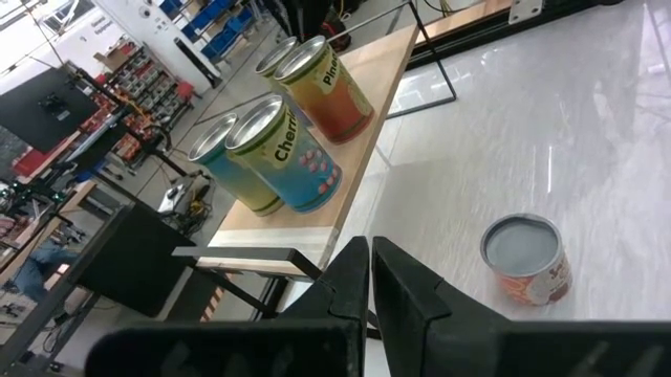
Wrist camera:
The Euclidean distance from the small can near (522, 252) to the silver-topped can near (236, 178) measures 28 centimetres.
